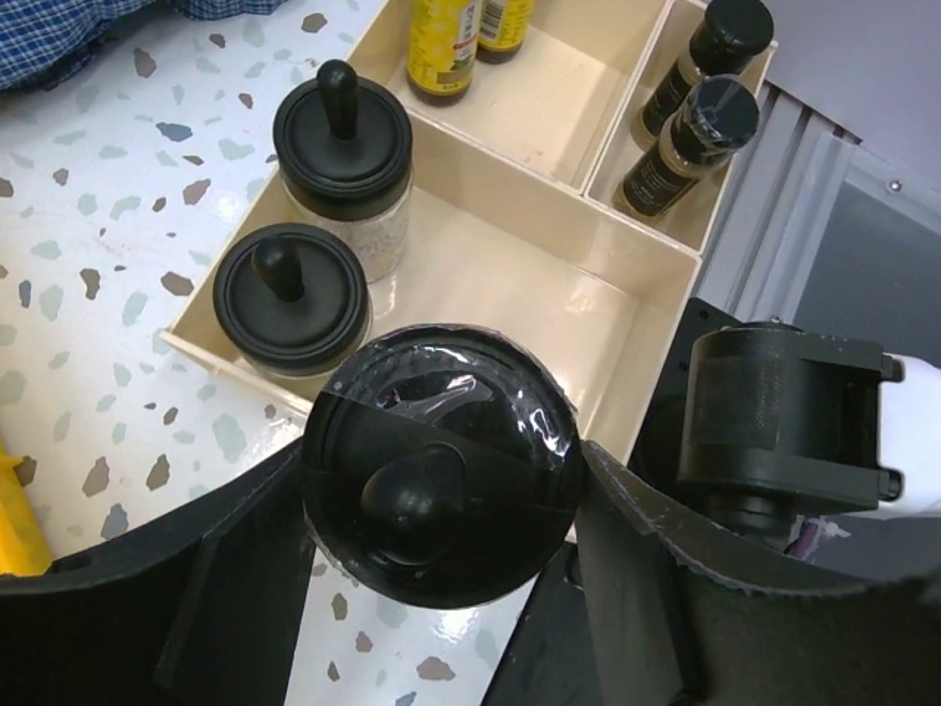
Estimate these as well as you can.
From this photo, how wide is the black lid located at (341, 125)? Give it in millimetres. Reply in plain English.
The black lid located at (341, 125) is approximately 64 mm in width.
ok so the amber yellow-labelled bottle located at (443, 43) and the black lid located at (341, 125), which one is further away from the camera in this shot
Reply in plain English.
In this photo, of the amber yellow-labelled bottle located at (443, 43) and the black lid located at (341, 125), the more distant one is the amber yellow-labelled bottle.
How long would a straight line from the slim bottle located at (713, 124) to the black lid located at (341, 125) be? Give it in millimetres. Reply in plain English.
The vector from the slim bottle located at (713, 124) to the black lid located at (341, 125) has a length of 187 mm.
Find the distance between the slim bottle located at (713, 124) and the camera. Give it in millimetres. Reply in plain English.
The slim bottle located at (713, 124) appears at a camera distance of 292 mm.
